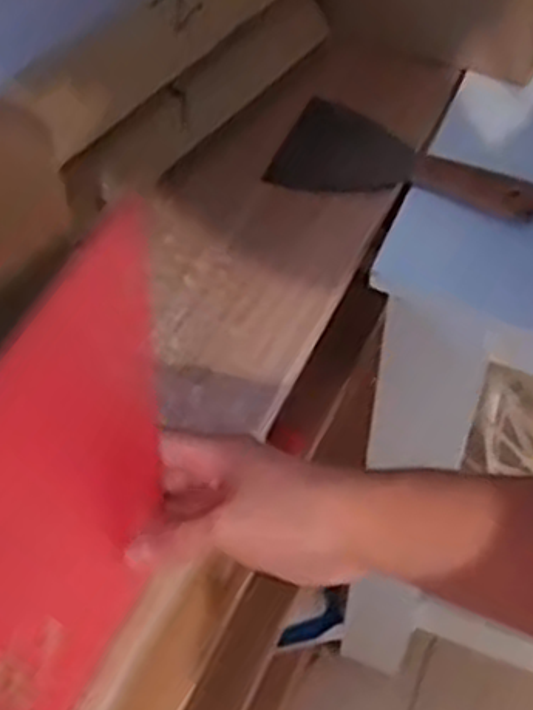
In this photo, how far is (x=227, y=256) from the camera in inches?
28.23

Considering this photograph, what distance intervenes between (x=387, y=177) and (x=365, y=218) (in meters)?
0.035

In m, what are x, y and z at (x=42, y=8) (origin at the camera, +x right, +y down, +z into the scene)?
(-0.142, -0.220, 0.671)

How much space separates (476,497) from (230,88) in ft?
1.393

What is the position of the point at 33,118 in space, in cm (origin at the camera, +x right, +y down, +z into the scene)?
(-13.7, -14.0, 63.0)

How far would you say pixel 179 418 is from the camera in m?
0.665

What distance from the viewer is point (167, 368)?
66.5 centimetres

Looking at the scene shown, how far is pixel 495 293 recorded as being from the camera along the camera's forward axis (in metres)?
0.709

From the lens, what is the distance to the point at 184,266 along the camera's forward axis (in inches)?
27.89

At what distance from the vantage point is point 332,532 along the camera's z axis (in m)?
0.471

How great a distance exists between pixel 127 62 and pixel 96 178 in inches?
3.01

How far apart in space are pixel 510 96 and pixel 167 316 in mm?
326

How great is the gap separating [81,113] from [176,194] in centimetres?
11.1

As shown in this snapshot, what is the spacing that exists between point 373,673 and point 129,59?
91.7 centimetres

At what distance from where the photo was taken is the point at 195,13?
69.6 centimetres

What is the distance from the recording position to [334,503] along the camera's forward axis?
1.527 ft

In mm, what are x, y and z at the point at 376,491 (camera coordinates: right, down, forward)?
(48, 59, 463)

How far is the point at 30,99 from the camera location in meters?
0.625
